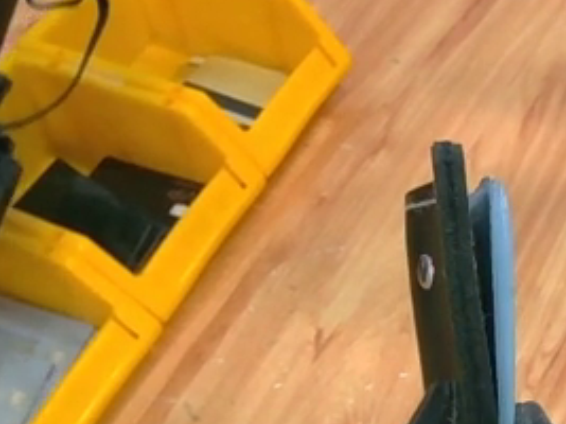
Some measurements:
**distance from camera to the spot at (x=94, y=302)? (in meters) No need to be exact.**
That's 0.56 meters.

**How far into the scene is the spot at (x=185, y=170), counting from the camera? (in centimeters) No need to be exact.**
It's about 65 centimeters away.

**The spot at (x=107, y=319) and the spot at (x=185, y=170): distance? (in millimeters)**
Around 127 millimeters, point to point.

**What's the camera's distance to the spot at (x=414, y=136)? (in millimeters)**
Estimated at 659 millimeters.

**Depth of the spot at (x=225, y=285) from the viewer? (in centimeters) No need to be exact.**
61 centimeters or so.

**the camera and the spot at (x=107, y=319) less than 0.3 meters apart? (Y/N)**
N.

